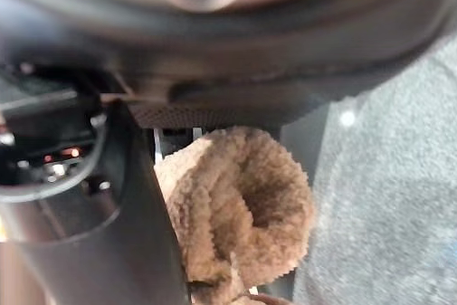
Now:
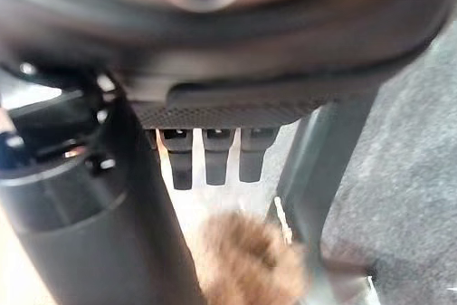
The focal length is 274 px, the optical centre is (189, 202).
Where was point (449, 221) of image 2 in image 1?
[417, 276]
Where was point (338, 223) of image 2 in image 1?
[307, 288]
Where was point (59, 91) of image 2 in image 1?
moved
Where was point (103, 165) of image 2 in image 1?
moved
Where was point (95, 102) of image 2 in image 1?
on the gripper
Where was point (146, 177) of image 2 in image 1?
on the gripper
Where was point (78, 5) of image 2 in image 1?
on the gripper
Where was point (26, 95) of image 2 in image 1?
moved
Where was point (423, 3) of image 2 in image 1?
on the gripper
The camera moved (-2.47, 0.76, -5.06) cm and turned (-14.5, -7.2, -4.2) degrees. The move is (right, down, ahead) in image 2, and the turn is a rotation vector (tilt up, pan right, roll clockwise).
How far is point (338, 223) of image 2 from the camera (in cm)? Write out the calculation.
In image 1: (307, 288)
Lens distortion: small
With the camera's turn undone = (307, 288) rotated by (14.5, 7.2, 4.2) degrees = (339, 229)
Parallax in y = 229 - 223 = 6 px, too small to triangulate
Depth: about 67.2 cm
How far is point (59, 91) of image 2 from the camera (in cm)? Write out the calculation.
In image 1: it moved, so can't triangulate
Depth: about 5.4 cm
